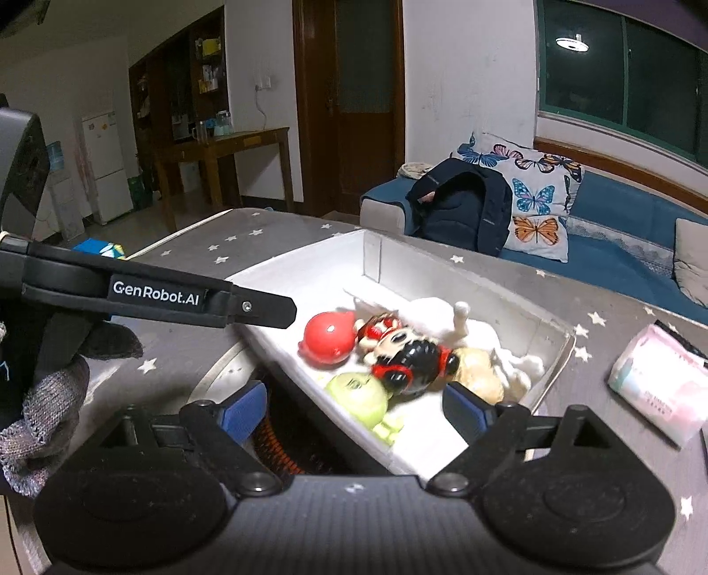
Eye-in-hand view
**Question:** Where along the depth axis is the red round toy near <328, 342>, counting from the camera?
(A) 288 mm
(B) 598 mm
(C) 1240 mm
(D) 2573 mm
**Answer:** (A) 288 mm

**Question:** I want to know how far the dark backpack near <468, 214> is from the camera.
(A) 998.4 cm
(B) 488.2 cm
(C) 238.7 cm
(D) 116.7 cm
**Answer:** (D) 116.7 cm

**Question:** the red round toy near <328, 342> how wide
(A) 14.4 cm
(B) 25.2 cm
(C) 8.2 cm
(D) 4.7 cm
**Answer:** (D) 4.7 cm

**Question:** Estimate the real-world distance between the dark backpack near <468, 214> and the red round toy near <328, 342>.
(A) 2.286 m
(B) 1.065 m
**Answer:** (B) 1.065 m

